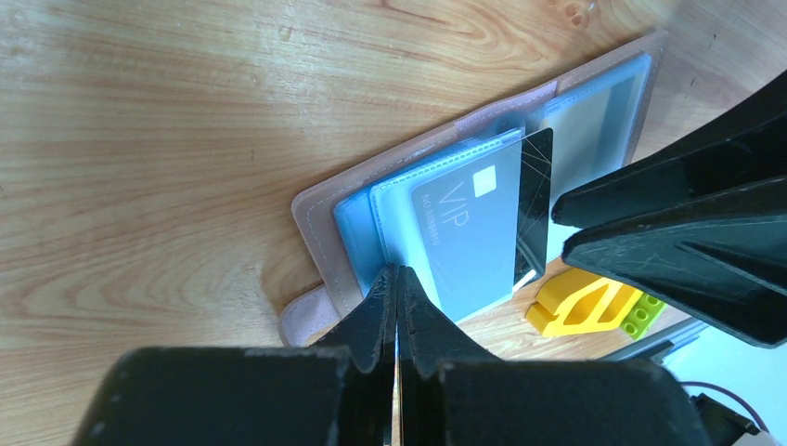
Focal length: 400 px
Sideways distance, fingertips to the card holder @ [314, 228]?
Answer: left by 25 millimetres
